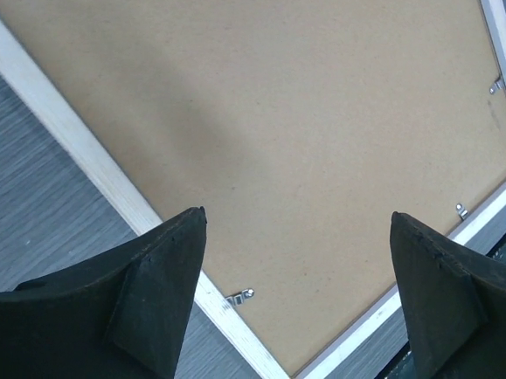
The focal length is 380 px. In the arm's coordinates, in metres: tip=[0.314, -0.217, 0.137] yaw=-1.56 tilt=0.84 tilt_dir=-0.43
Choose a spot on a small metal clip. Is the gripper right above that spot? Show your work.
Small metal clip: pixel (234, 299)
Going straight down, the gripper lands at: (226, 178)
Offset right in the picture ≈ 0.004 m
Offset up in the picture ≈ -0.087 m
Picture right, in the arm's axes = (cos(yaw), sin(yaw)) = (cos(-1.56), sin(-1.56)) = (0.011, -1.000)
Picture up, in the arm's axes = (-sin(yaw), cos(yaw)) = (1.000, 0.011)
Move = offset right × picture right + offset up × picture up = 0.004 × (0.011, -1.000) + (-0.087) × (1.000, 0.011) = (-0.087, -0.005) m
New position = tip + move = (0.314, -0.217) + (-0.087, -0.005) = (0.227, -0.222) m
Length of the move = √((-0.087)² + (-0.005)²) = 0.087 m
Lined up (within 0.02 m)? 0.087 ≥ 0.02, so no
